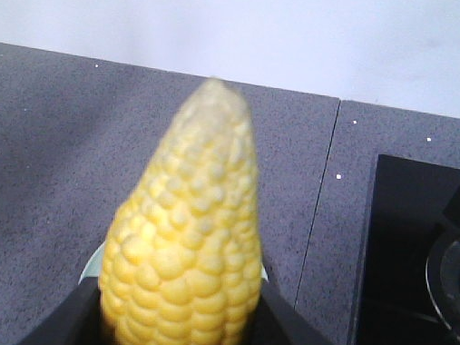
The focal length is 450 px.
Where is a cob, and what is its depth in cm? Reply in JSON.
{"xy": [180, 280], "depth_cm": 9.3}
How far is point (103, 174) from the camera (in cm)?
59.6
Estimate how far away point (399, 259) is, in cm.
48.9
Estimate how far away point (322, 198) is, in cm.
54.9
